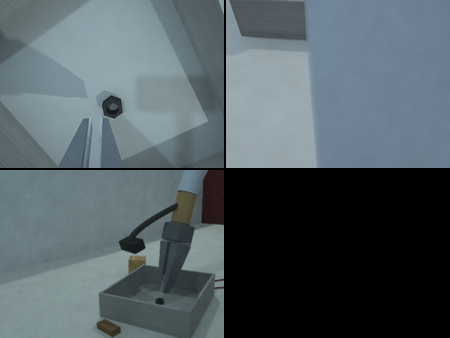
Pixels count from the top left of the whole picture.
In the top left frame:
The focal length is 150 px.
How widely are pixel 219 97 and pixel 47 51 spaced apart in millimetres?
171

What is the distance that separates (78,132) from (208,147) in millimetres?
153

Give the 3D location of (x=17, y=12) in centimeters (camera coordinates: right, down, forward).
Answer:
(-8.2, -6.2, 13.4)

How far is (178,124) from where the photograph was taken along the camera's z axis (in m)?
0.168

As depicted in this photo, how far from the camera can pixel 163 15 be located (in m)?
0.135

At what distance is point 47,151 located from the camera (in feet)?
0.612

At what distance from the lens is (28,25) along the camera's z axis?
0.465 ft

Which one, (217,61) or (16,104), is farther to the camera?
(16,104)

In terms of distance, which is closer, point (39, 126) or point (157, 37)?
point (157, 37)

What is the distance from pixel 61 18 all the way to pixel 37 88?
76mm

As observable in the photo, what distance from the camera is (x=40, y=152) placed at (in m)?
0.180

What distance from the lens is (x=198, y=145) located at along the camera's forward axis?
17.6 cm

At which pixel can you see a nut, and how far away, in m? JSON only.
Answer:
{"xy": [111, 112], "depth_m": 0.161}

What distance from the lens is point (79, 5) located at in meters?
0.135

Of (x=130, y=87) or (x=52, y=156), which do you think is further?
(x=52, y=156)

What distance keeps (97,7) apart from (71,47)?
44mm

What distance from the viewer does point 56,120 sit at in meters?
0.173

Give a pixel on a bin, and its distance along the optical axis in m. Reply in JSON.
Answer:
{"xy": [118, 61], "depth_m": 0.149}

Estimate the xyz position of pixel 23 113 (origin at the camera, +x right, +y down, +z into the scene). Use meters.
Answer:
(-0.098, 0.033, 0.171)
